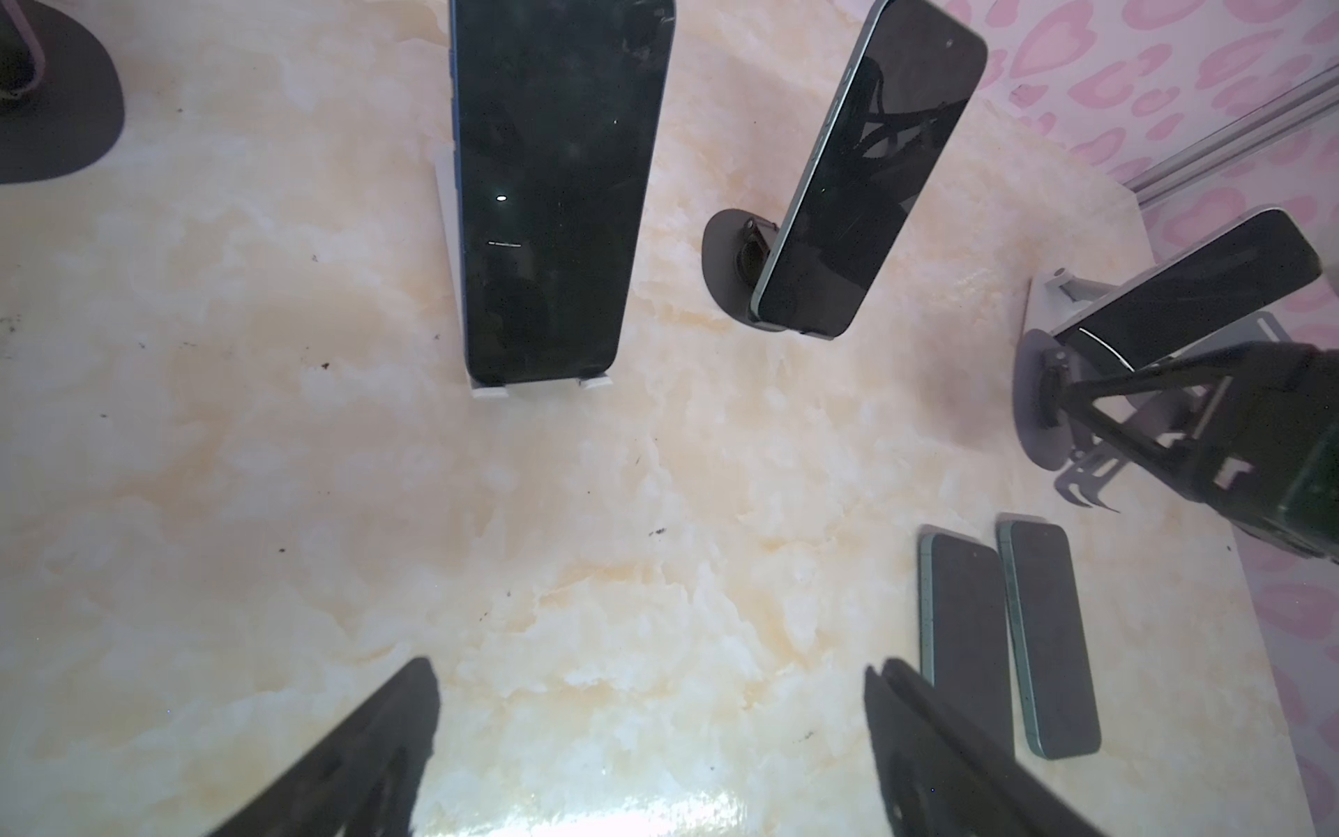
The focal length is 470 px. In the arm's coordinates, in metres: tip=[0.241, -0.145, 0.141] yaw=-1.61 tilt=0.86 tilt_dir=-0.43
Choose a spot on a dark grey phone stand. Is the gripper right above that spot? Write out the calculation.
Dark grey phone stand: pixel (741, 234)
Where the gripper would land: (525, 629)
Error right in the image: about 0.124 m
Error up in the image: about 0.228 m
Image right, in the arm's axes = (cos(yaw), sin(yaw)) = (cos(-1.61), sin(-1.61)) = (-0.039, -0.999)
Image up, in the arm's axes = (-sin(yaw), cos(yaw)) = (0.999, -0.039)
Move = error right * image right + error up * image up = 0.124 * (-0.039, -0.999) + 0.228 * (0.999, -0.039) = (0.223, -0.133) m
New position = tip + move = (0.241, -0.145) + (0.223, -0.133) = (0.464, -0.278) m
Distance to move = sqrt(0.223^2 + (-0.133)^2) = 0.260 m
Lined up (within 0.02 m)? 0.260 >= 0.02, so no
